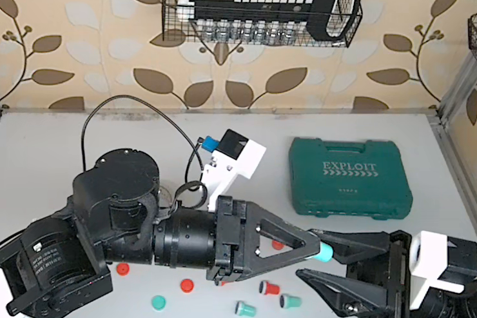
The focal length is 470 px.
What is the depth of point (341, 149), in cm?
111.1
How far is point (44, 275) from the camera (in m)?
0.402
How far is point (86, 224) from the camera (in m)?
0.399
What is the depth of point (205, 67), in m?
1.154
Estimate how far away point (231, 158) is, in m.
0.475
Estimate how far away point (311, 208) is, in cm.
99.6
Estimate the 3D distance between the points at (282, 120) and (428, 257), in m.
0.847
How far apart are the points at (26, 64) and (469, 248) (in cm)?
104.1
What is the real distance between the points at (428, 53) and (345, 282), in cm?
87.1
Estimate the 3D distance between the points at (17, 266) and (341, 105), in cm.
101.5
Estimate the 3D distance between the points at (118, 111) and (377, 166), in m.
0.649
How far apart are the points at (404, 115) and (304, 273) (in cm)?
91.2
